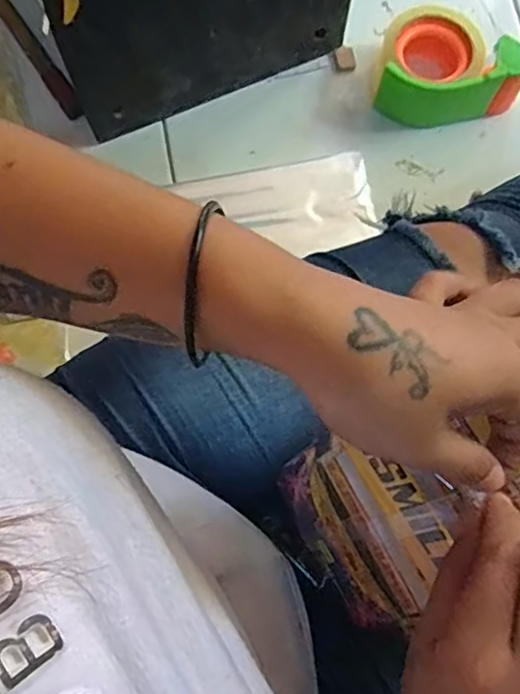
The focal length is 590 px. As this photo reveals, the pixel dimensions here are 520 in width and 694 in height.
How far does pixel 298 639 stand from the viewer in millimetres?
319

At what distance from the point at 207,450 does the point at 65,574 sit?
0.203 m

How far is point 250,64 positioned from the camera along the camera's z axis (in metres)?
0.608

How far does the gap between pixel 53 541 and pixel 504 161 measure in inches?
23.76

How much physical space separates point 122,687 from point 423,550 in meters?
0.150

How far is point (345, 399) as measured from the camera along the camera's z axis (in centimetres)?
19.4

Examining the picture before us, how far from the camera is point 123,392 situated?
1.230 ft

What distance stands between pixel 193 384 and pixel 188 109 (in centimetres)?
37.4

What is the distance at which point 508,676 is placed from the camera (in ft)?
0.605

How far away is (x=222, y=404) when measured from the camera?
36.5 cm

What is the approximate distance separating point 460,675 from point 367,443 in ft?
0.266

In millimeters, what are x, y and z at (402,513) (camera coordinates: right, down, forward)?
(64, 75, 260)

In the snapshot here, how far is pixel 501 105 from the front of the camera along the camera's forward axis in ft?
2.025

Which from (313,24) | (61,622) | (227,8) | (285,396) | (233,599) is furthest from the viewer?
(313,24)

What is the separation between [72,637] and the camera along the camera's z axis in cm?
15.5

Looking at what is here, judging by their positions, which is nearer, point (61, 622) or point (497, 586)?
point (61, 622)

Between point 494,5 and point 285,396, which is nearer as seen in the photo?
point 285,396

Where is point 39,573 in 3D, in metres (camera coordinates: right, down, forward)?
(-0.062, 0.063, 0.159)

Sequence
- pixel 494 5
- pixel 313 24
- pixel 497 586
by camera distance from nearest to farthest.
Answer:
1. pixel 497 586
2. pixel 313 24
3. pixel 494 5

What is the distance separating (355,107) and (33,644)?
606 mm

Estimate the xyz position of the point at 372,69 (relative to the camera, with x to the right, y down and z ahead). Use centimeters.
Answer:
(11.9, -29.5, 64.1)

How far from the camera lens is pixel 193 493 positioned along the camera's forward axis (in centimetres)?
33.0

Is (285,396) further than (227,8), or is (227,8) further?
(227,8)
